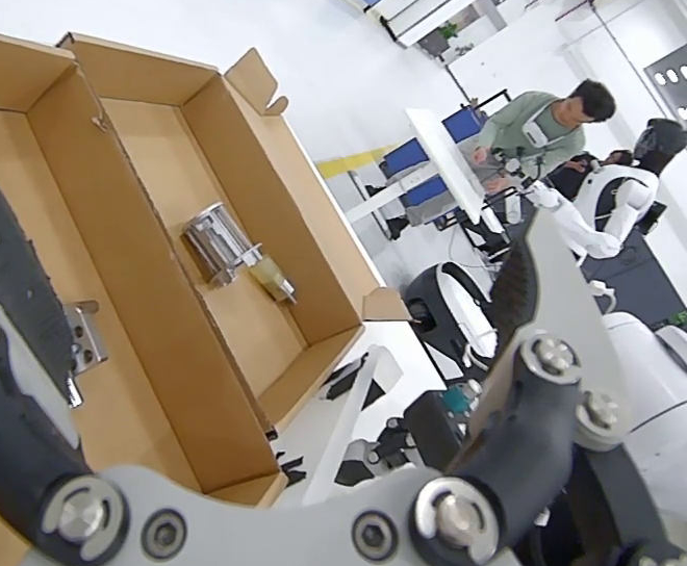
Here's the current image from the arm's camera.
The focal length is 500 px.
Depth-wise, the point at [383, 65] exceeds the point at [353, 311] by four hundred seventy-two centimetres.
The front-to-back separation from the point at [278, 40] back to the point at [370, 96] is one hundred twenty-six centimetres.
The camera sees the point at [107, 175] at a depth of thirty-two centimetres.
